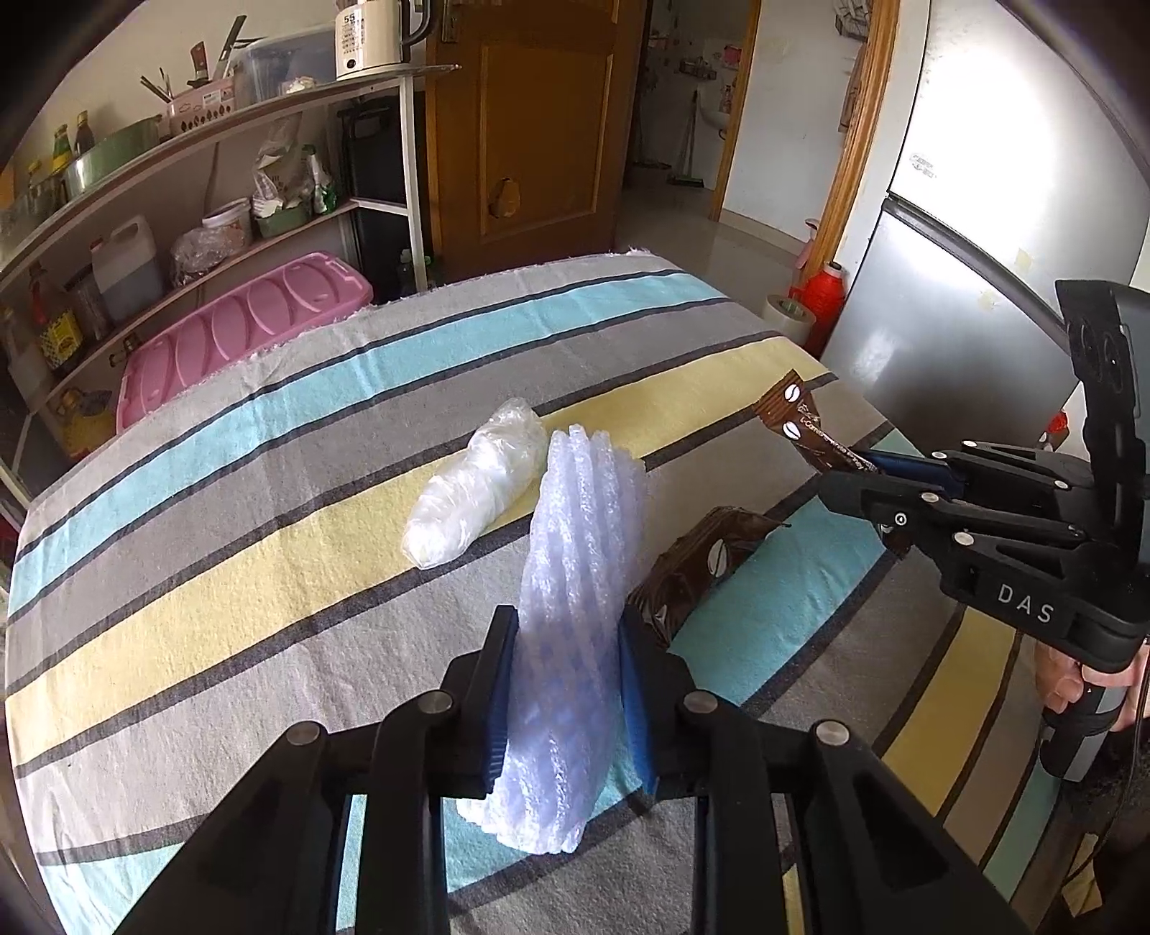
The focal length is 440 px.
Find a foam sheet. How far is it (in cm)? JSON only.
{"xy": [575, 605], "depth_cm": 10.0}
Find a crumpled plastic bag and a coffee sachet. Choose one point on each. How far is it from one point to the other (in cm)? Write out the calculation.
Crumpled plastic bag: pixel (473, 490), depth ≈ 15.1 cm
Coffee sachet: pixel (689, 569), depth ≈ 14.2 cm
Difference across the image ≈ 7.8 cm
Depth difference = 15.1 - 14.2 = 0.9 cm
Straight-line distance = √(difference across the image² + depth difference²) = √(7.8² + 0.9²) = 7.9 cm
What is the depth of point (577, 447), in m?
0.128
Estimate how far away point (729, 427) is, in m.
0.209
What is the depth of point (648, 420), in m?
0.207
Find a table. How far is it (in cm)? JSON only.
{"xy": [214, 503], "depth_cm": 15.9}
